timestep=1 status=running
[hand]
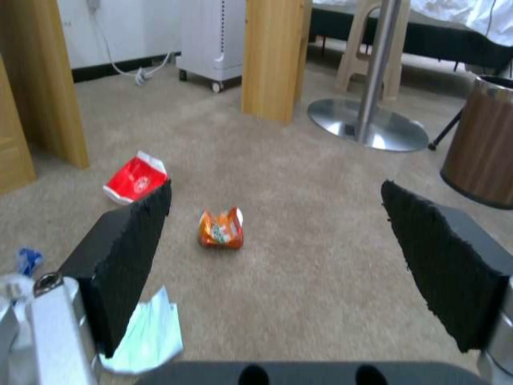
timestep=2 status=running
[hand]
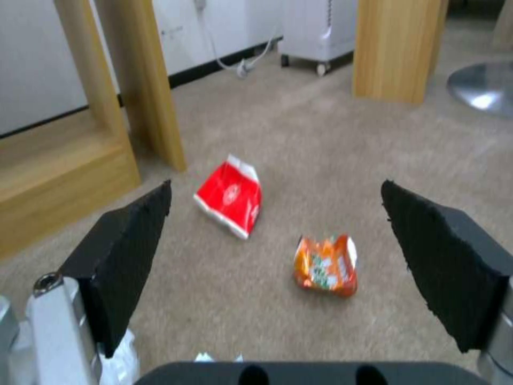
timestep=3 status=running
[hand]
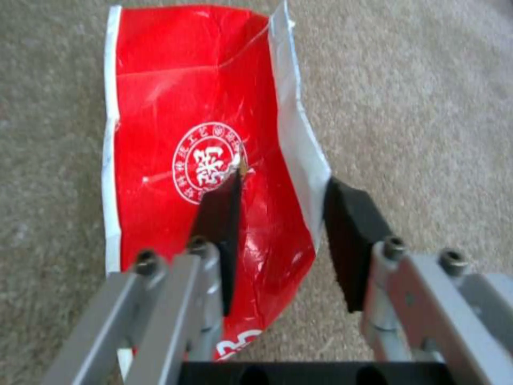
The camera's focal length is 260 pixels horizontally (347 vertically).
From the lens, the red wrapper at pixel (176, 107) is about 13.8 centimetres away.
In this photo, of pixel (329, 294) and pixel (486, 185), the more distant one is pixel (486, 185).
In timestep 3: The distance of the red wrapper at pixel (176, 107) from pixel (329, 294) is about 11.8 centimetres.
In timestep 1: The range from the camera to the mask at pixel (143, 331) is 38.9 centimetres.
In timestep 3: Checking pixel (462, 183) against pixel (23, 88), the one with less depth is pixel (23, 88).
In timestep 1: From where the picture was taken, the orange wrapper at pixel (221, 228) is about 56.1 centimetres away.
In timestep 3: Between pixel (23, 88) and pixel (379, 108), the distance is 25.1 centimetres.
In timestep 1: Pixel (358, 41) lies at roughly 157.3 centimetres from the camera.
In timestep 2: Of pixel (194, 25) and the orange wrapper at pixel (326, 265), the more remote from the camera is pixel (194, 25).
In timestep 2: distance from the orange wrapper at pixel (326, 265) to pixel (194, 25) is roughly 124.0 centimetres
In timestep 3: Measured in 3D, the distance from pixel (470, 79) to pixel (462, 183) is 16.2 centimetres.
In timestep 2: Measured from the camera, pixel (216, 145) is 79.4 centimetres away.
